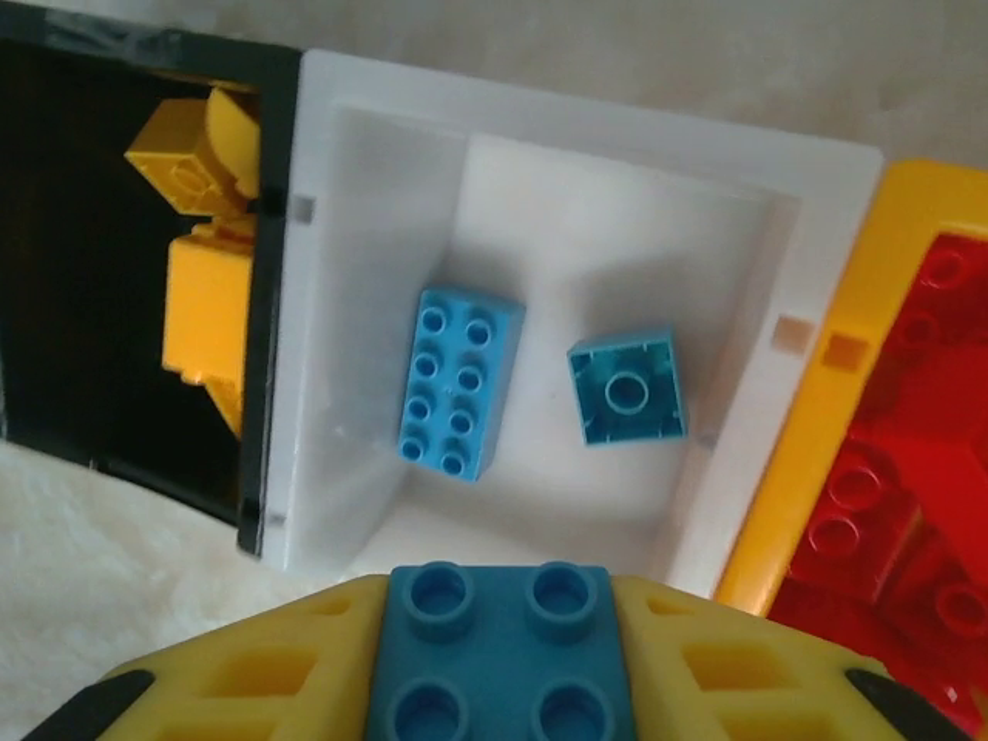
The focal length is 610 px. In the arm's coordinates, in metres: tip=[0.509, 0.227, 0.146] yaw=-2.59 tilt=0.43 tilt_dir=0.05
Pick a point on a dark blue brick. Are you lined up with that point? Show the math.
Dark blue brick: at (502, 649)
Going straight down, the gripper lands at: (498, 606)
Offset right in the picture ≈ 0.006 m
Offset up in the picture ≈ 0.004 m
Picture right, in the arm's axes = (cos(yaw), sin(yaw)) = (cos(-2.59), sin(-2.59)) = (-0.852, -0.524)
Picture up, in the arm's axes = (-sin(yaw), cos(yaw)) = (0.524, -0.852)
Move = offset right * picture right + offset up * picture up = 0.006 * (-0.852, -0.524) + 0.004 * (0.524, -0.852) = (-0.003, -0.007) m
Goal = tip + move = (0.509, 0.227) + (-0.003, -0.007) = (0.506, 0.220) m
Distance to move = sqrt((-0.003)^2 + (-0.007)^2) = 0.008 m
Lined up (within 0.02 m)? 0.008 < 0.02, so yes
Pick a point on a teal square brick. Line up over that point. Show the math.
Teal square brick: at (625, 389)
Going straight down, the gripper lands at: (498, 606)
Offset right in the picture ≈ 0.000 m
Offset up in the picture ≈ 0.008 m
Picture right, in the arm's axes = (cos(yaw), sin(yaw)) = (cos(-2.59), sin(-2.59)) = (-0.852, -0.524)
Picture up, in the arm's axes = (-sin(yaw), cos(yaw)) = (0.524, -0.852)
Move = offset right * picture right + offset up * picture up = 0.000 * (-0.852, -0.524) + 0.008 * (0.524, -0.852) = (0.004, -0.007) m
Goal = tip + move = (0.509, 0.227) + (0.004, -0.007) = (0.513, 0.220) m
Distance to move = sqrt(0.004^2 + (-0.007)^2) = 0.008 m
Lined up before the move (within 0.02 m)? 0.008 < 0.02, so yes
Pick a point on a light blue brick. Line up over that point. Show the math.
Light blue brick: at (460, 383)
Going straight down, the gripper lands at: (498, 606)
Offset right in the picture ≈ -0.055 m
Offset up in the picture ≈ 0.004 m
Picture right, in the arm's axes = (cos(yaw), sin(yaw)) = (cos(-2.59), sin(-2.59)) = (-0.852, -0.524)
Picture up, in the arm's axes = (-sin(yaw), cos(yaw)) = (0.524, -0.852)
Move = offset right * picture right + offset up * picture up = -0.055 * (-0.852, -0.524) + 0.004 * (0.524, -0.852) = (0.049, 0.025) m
Goal = tip + move = (0.509, 0.227) + (0.049, 0.025) = (0.558, 0.252) m
Distance to move = sqrt(0.049^2 + 0.025^2) = 0.055 m
Lined up before the move (within 0.02 m)? 0.055 >= 0.02, so no
